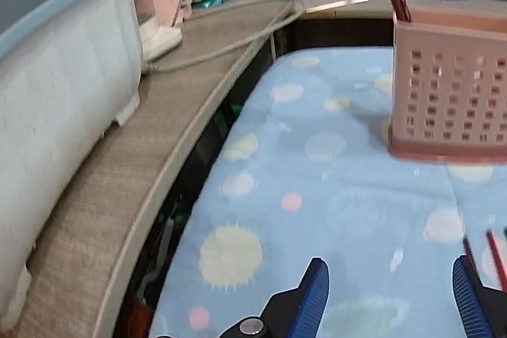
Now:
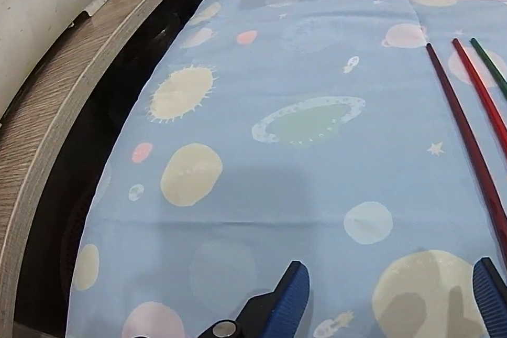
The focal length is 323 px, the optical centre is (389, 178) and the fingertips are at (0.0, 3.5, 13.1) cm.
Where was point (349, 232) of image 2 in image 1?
out of view
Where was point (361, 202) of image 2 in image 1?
out of view
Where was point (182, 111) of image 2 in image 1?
[233, 281]
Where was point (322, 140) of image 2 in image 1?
out of view
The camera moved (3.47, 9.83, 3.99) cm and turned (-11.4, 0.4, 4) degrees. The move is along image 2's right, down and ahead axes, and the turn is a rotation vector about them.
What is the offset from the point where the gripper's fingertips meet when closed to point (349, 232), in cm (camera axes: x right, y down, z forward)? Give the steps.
Match in image 1: out of view, so can't triangulate
Depth ≈ 16.1 cm
Right of the camera = (x - centre x) * depth / focal length = (349 - 389) * 16.1 / 323 = -2.0 cm
Down from the camera = (y - centre y) * depth / focal length = (232 - 178) * 16.1 / 323 = 2.7 cm
Offset = (right, down, depth) - fingertips = (-2.0, 2.7, 16.1) - (0.0, 3.5, 13.1) = (-2.0, -0.8, 3.0) cm
Between the fingers? no
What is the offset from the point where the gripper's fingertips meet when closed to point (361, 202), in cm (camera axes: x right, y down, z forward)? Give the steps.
Match in image 1: out of view, so can't triangulate
Depth ≈ 17.0 cm
Right of the camera = (x - centre x) * depth / focal length = (361 - 389) * 17.0 / 323 = -1.5 cm
Down from the camera = (y - centre y) * depth / focal length = (202 - 178) * 17.0 / 323 = 1.3 cm
Offset = (right, down, depth) - fingertips = (-1.5, 1.3, 17.0) - (0.0, 3.5, 13.1) = (-1.5, -2.2, 3.9) cm
Between the fingers? no
